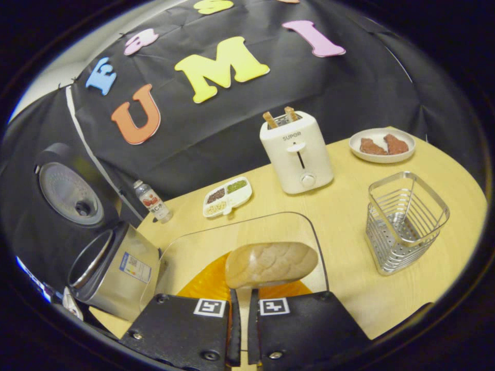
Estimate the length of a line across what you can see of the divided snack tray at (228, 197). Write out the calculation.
Real span ≈ 17.2 cm
Edges: (202, 211), (251, 186)
Span in the image = √((251 - 202)² + (211 - 186)²) = 55 px
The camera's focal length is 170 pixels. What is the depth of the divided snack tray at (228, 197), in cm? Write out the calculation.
Depth = focal length × real span / span in the image = 170 × 17.2 / 55 = 53.2 cm
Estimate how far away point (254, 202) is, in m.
0.424
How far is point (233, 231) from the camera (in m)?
0.358
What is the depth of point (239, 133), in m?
0.669
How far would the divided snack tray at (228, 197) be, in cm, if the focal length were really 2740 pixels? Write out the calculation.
Depth = focal length × real span / span in the image = 2740 × 17.2 / 55 = 856.9 cm
